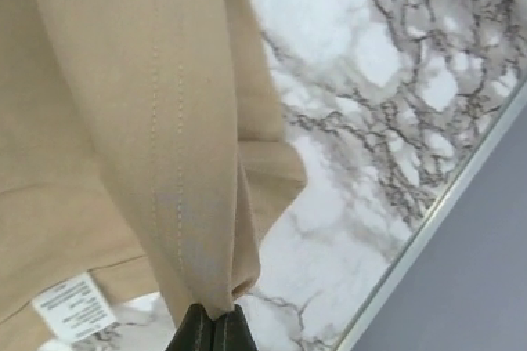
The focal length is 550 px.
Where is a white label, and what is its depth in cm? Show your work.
Position in the image: (75, 310)
Edges: (47, 324), (101, 295)
Size in pixels = √((101 − 47)² + (324 − 295)²) = 61 px
Actual size ≈ 3.1 cm
Depth = focal length × actual size / size in pixels = 550 × 3.1 / 61 = 28.0 cm
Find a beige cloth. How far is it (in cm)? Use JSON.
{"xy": [35, 102], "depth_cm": 23.7}
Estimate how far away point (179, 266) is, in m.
0.146
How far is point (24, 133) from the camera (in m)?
0.241
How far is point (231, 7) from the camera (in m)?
0.240
